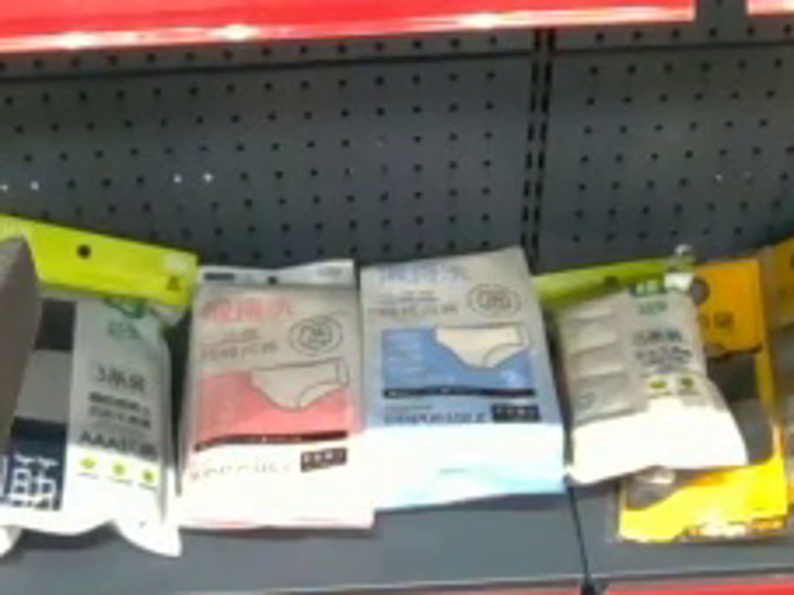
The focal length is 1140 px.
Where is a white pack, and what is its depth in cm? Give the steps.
Position in the image: (271, 404)
Endpoints: (187, 395), (358, 395)
Apparent size = 358 - 187 = 171 px
Physical size: about 11.1 cm
Depth = focal length * physical size / apparent size = 1140 * 11.1 / 171 = 74.0 cm
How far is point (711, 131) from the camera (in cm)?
80.3
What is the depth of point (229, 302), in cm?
79.0
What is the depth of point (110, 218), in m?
0.814
